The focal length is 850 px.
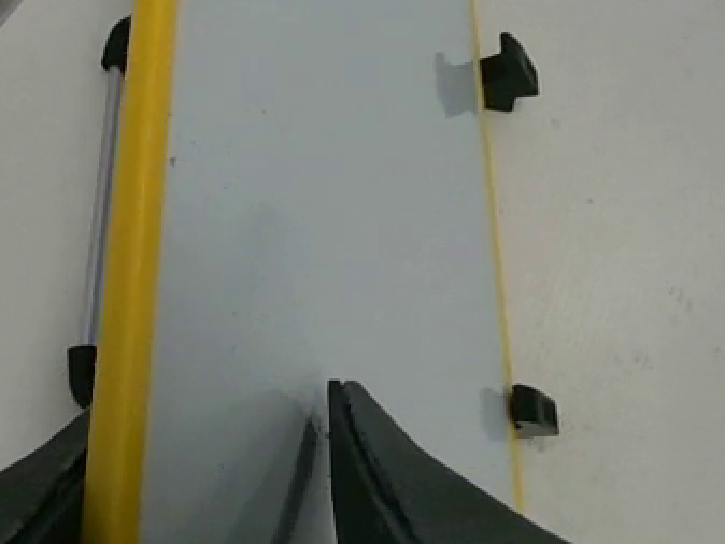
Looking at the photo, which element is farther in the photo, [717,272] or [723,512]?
[717,272]

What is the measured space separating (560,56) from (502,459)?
0.201 meters

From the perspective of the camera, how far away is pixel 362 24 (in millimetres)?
224

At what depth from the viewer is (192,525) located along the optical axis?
0.106 metres

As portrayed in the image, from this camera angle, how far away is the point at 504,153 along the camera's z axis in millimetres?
371

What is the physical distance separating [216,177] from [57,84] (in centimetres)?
21.5

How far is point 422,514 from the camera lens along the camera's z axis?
88 mm

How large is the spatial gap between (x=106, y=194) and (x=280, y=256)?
179mm

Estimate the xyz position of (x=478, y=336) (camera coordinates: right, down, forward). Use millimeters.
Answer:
(38, 21, 286)

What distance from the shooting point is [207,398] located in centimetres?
11.6

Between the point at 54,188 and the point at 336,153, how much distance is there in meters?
0.156

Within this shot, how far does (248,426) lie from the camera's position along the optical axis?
12.6 cm

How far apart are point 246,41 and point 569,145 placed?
25.6cm

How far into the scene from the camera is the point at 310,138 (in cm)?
17.3

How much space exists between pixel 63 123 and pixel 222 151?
0.661 ft

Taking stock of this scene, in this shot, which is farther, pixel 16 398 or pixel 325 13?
pixel 16 398

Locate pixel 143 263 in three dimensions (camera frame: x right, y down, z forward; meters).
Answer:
(-0.029, -0.001, 0.109)

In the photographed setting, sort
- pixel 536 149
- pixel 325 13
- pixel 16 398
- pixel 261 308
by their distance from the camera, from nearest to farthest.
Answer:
pixel 261 308 → pixel 325 13 → pixel 16 398 → pixel 536 149

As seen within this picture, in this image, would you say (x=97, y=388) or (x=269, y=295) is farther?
(x=269, y=295)

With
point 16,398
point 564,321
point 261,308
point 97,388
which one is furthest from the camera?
point 564,321

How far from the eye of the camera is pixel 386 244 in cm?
20.8

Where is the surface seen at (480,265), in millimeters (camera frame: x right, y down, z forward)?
(41, -2, 308)

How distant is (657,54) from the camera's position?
1.384ft
